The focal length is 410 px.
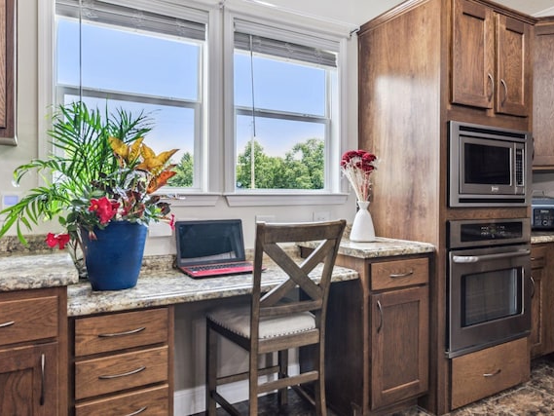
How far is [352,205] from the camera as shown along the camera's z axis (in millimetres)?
2882

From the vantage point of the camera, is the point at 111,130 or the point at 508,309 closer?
the point at 111,130

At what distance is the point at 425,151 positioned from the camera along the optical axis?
2352 millimetres

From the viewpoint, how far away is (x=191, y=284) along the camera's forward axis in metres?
1.85

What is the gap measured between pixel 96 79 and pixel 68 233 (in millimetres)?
921

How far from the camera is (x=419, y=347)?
2.30 meters

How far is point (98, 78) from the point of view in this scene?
7.24ft

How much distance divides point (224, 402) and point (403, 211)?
1462 millimetres

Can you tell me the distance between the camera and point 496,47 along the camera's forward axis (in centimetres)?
247

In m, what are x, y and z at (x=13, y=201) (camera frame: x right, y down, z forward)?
(-1.22, -0.03, 1.95)

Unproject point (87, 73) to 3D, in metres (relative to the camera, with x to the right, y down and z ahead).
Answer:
(-0.99, -0.70, 2.18)

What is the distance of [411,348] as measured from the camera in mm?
2269

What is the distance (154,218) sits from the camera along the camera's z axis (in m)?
1.75

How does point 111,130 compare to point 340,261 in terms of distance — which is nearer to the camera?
point 111,130

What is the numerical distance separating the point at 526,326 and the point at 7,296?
9.19 ft

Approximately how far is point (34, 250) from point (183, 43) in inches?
53.9

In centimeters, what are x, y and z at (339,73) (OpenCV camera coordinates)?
(43, -92, 283)

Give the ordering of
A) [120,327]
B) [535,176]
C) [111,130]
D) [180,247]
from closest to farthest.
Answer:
[120,327]
[111,130]
[180,247]
[535,176]

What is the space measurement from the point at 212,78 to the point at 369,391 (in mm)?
1916

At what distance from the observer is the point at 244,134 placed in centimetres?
259

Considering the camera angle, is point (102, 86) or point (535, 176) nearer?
point (102, 86)

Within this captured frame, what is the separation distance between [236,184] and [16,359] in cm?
146

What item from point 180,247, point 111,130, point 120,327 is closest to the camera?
point 120,327
